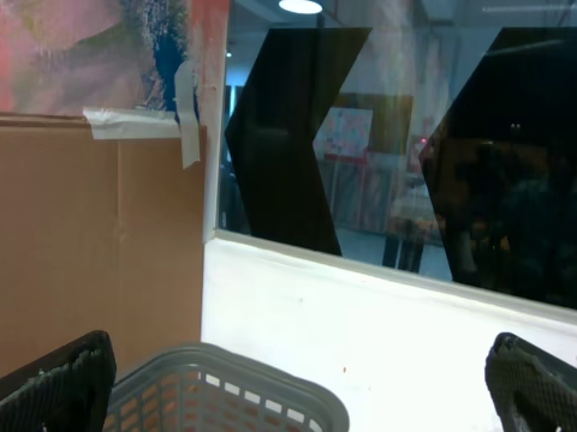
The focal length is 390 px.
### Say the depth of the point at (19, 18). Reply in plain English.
From the viewpoint of this photo, the point at (19, 18) is 472 mm away.

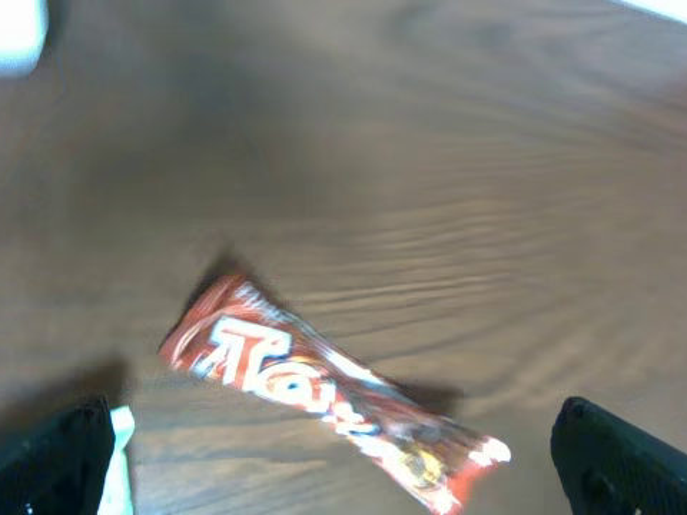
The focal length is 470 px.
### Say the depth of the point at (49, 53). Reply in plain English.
From the viewpoint of this photo, the point at (49, 53) is 203 mm away.

